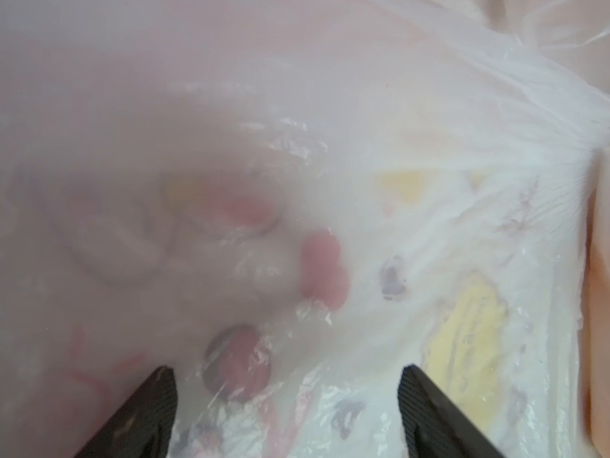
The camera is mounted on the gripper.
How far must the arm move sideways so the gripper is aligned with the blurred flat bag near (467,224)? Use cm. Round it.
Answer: 9 to the right
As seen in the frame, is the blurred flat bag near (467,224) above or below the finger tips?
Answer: Above.
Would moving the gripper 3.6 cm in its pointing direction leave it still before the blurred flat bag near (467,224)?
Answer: Yes.
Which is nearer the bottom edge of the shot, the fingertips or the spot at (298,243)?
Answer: The fingertips.
